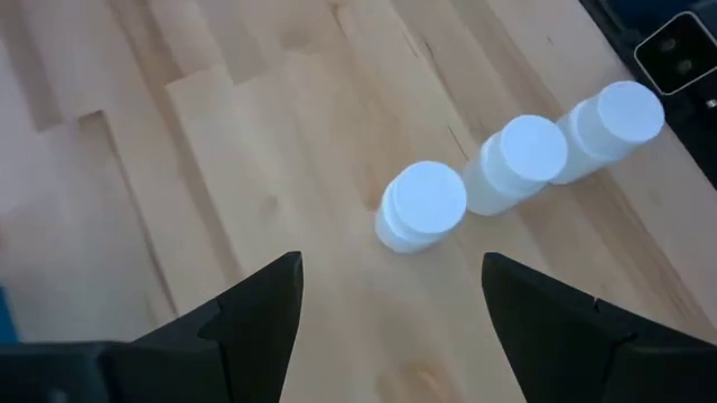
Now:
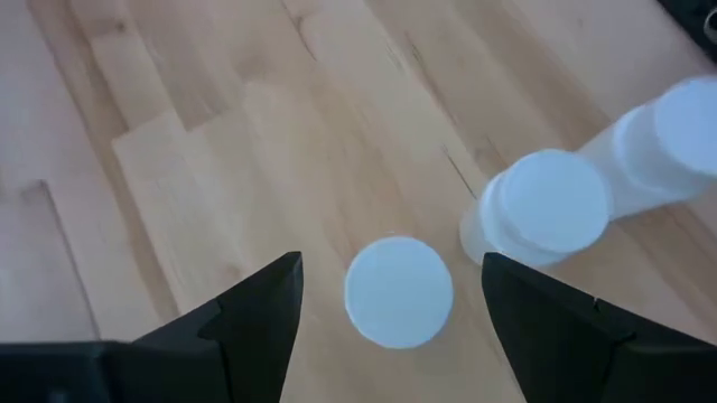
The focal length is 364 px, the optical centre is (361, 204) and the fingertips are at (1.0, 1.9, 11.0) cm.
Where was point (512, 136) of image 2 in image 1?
[496, 116]
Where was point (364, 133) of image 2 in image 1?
[384, 103]
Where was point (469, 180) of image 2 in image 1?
[464, 147]
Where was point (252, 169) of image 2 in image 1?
[290, 122]
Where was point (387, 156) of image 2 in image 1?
[401, 122]
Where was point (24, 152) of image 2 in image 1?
[82, 84]
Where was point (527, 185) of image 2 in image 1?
[516, 137]
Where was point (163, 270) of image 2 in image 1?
[212, 199]
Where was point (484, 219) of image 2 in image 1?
[483, 165]
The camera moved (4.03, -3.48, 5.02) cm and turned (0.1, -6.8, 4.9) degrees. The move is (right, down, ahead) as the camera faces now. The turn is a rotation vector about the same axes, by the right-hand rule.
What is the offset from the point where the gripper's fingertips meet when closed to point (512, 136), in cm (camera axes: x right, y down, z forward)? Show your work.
In image 1: (496, 116)
Lens distortion: small
With the camera's turn undone = (496, 116) rotated by (-0.1, 6.8, -4.9) degrees = (539, 98)
Shift in y = 98 - 136 = -38 px
Pixels from centre = 98 - 204 = -106 px
Depth = (focal length · move down - pixels from centre · move ahead) / shift = (364 · (-3.48) - (-106) · 5.02) / (-38) = (-1266.72 - (-532.12)) / (-38) = -734.6 / (-38) = 19.3 cm
Right of the camera = (x - centre x) · depth / focal length = (512 - 361) · 19.3 / 364 = 8.0 cm
Down from the camera = (y - centre y) · depth / focal length = (136 - 204) · 19.3 / 364 = -3.6 cm
Offset = (right, down, depth) - fingertips = (8.0, -3.6, 19.3) - (1.0, 1.9, 11.0) = (7.0, -5.5, 8.3) cm
Would the fingertips close on that exact spot? no
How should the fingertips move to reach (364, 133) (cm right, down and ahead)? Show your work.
In image 1: (384, 103)
Lens distortion: small
With the camera's turn undone = (384, 103) rotated by (-0.1, 6.8, -4.9) degrees = (419, 99)
Shift in x = 419 - 364 = 55 px
Pixels from centre = 419 - 361 = 58 px
Depth = (focal length · move right - pixels from centre · move ahead) / shift = (364 · 4.03 - 58 · 5.02) / 55 = (1466.92 - 291.16) / 55 = 1175.76 / 55 = 21.4 cm
Right of the camera = (x - centre x) · depth / focal length = (364 - 361) · 21.4 / 364 = 0.2 cm
Down from the camera = (y - centre y) · depth / focal length = (133 - 204) · 21.4 / 364 = -4.2 cm
Offset = (right, down, depth) - fingertips = (0.2, -4.2, 21.4) - (1.0, 1.9, 11.0) = (-0.8, -6.1, 10.4) cm
Would the fingertips close on that exact spot? no
